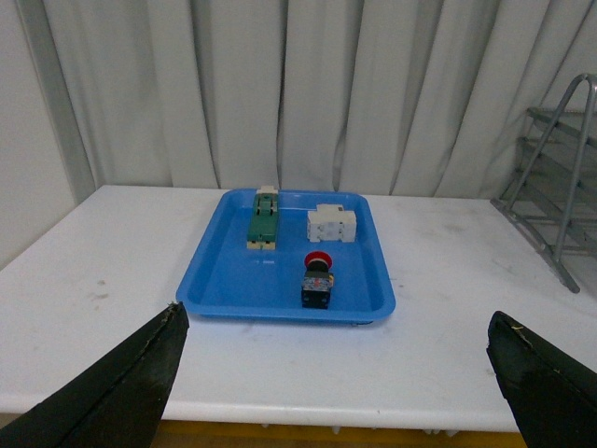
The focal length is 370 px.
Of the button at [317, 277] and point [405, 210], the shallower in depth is the button at [317, 277].
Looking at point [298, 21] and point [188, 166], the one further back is point [188, 166].
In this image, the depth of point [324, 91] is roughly 0.624 m.
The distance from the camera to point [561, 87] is 0.618 m.
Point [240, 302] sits 0.481 m from the camera.
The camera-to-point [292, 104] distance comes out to 0.639 m.
